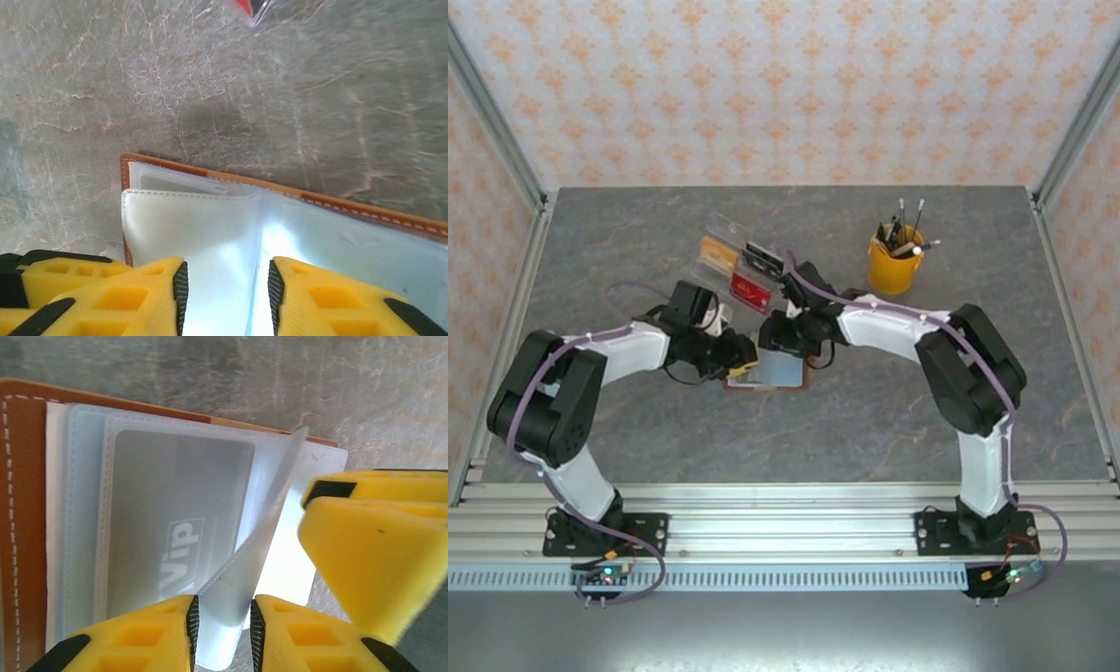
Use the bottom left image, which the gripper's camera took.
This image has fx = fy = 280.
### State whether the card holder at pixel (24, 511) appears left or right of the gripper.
left

